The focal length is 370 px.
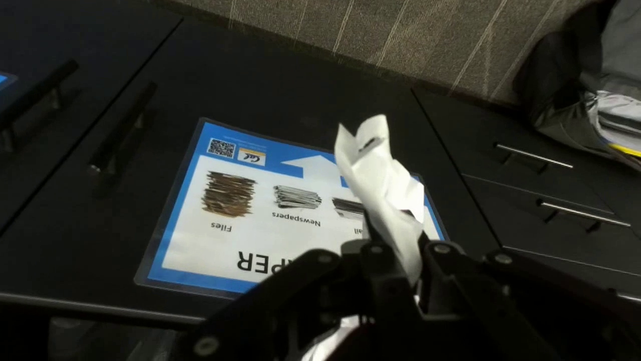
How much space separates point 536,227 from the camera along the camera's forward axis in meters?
0.485

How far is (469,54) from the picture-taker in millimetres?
832

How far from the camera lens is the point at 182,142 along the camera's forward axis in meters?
0.375

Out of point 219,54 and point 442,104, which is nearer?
point 219,54

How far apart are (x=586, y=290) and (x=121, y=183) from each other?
0.320 metres

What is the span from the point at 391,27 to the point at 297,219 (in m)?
0.596

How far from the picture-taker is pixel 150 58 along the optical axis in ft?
1.618

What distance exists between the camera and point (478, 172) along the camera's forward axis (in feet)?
1.810

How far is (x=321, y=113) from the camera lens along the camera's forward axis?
53.1cm

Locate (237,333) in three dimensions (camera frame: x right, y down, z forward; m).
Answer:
(-0.020, 0.036, 0.087)

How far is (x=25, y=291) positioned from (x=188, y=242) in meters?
0.100

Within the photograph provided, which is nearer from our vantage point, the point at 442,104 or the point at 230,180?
the point at 230,180

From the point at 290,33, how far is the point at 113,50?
0.392 m

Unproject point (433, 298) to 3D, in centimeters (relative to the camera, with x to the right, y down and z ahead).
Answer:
(3.8, 3.9, 12.4)

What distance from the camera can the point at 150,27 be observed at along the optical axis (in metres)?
0.565

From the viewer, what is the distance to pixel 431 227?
16.06 inches

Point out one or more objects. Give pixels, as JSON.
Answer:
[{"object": "crumpled scrap", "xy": [386, 193]}]

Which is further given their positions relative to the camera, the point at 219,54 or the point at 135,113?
the point at 219,54
